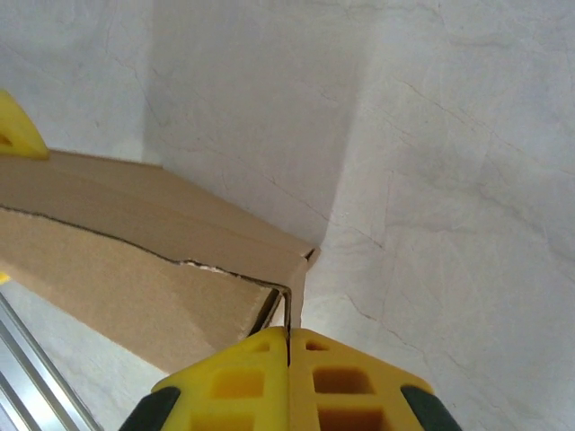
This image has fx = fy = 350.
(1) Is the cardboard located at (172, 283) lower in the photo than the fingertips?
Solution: no
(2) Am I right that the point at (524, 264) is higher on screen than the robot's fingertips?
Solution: yes
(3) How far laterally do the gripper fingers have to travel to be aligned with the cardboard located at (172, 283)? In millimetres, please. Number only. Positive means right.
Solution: -43
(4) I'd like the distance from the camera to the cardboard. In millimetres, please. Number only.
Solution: 131
